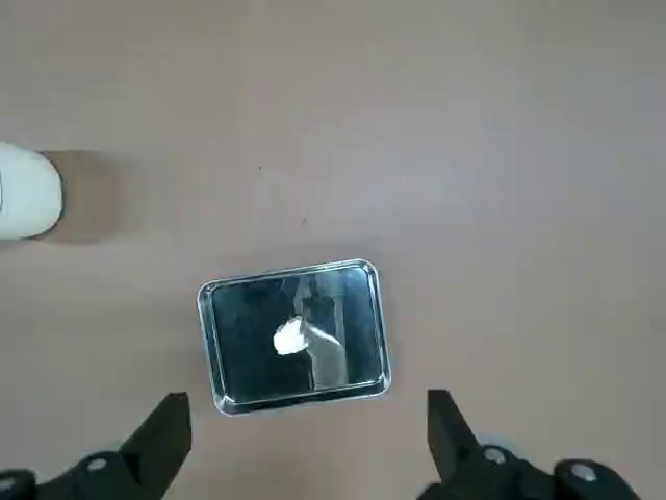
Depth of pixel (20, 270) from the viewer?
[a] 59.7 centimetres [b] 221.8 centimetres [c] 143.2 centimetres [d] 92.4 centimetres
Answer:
a
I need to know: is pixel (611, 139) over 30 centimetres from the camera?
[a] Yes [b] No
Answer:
a
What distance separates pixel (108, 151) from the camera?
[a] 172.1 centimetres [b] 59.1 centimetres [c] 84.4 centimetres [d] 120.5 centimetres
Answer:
b
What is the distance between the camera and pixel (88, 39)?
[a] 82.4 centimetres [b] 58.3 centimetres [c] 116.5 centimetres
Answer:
b
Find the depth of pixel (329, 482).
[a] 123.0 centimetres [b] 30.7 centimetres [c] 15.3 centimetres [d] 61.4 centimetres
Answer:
d
